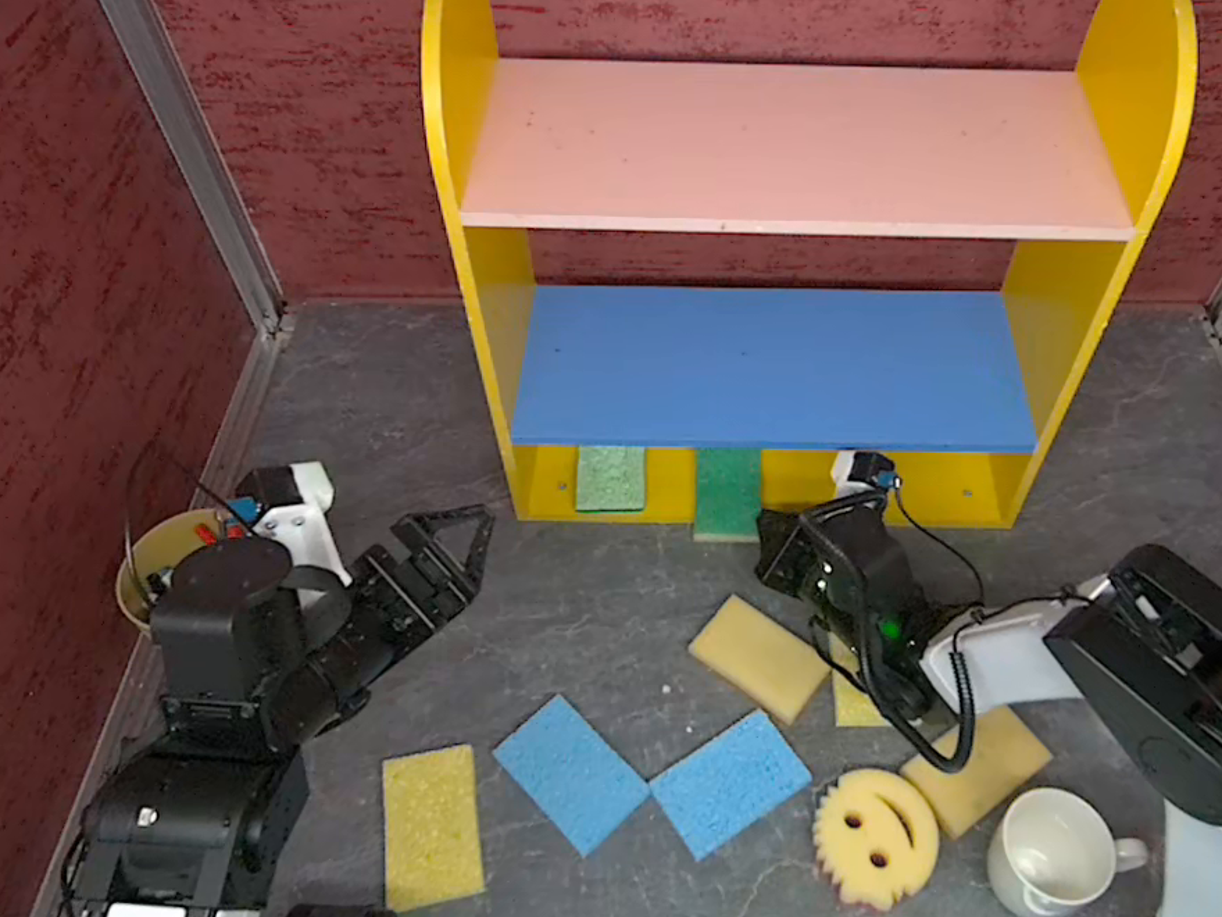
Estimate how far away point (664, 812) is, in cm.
84.6
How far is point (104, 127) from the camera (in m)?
0.954
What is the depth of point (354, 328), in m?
1.218
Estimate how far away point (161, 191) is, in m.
1.053
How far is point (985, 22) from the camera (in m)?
0.979
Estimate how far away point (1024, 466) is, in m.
0.962
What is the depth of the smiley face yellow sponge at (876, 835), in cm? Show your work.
Physical size ≈ 10.6 cm
Endpoints: (811, 835), (942, 835)
Apparent size = 942 − 811 = 131 px
Focal length ≈ 1010 px
Distance from the camera = focal length × physical size ÷ apparent size = 1010 × 10.6 ÷ 131 = 81.7 cm
